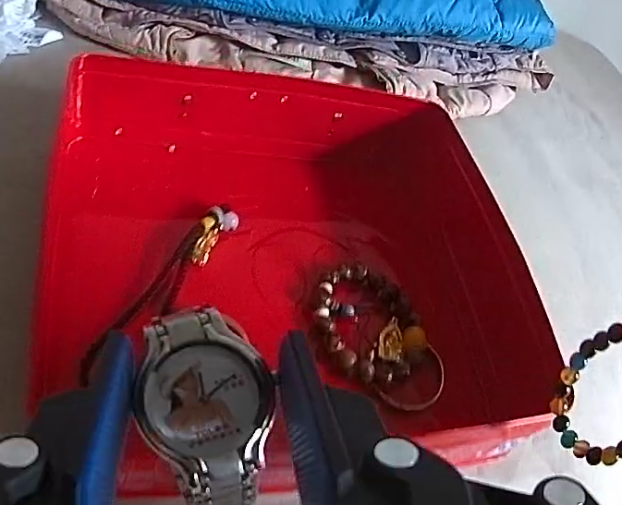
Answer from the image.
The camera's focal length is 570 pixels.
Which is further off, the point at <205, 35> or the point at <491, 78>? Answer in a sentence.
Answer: The point at <491, 78> is the more distant one.
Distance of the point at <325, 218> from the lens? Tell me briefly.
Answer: Around 37.2 centimeters.
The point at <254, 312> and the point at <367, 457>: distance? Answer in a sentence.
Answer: It's about 22.7 centimeters.
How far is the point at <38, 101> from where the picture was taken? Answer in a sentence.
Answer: The camera is 34.6 centimeters from the point at <38, 101>.
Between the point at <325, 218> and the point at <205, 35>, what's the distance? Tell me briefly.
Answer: 18.8 centimeters
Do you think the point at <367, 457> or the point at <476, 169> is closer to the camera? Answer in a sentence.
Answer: It looks like the point at <367, 457> is nearer.
